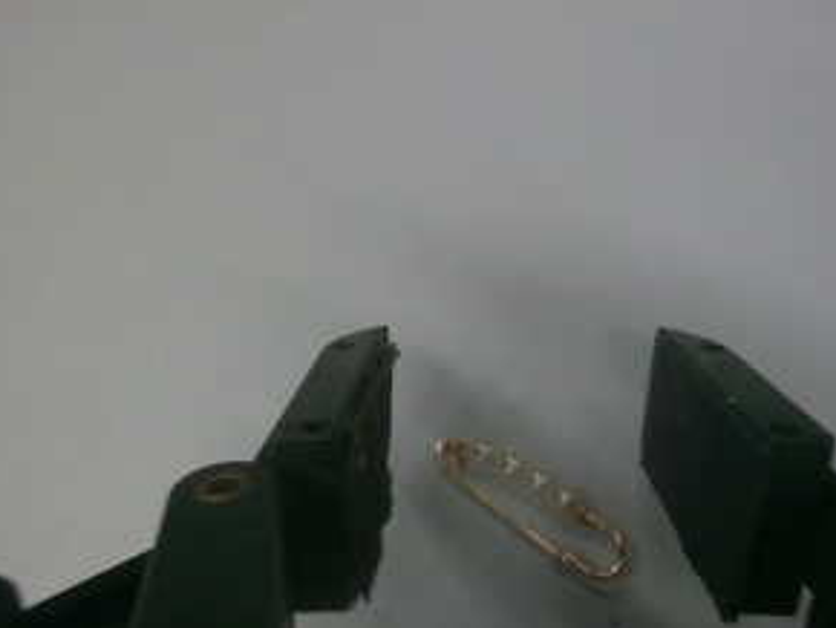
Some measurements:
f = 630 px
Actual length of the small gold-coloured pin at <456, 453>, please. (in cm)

3.8 centimetres.

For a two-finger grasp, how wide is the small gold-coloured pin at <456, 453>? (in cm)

1.1 centimetres.

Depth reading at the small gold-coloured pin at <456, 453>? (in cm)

11.9 centimetres.

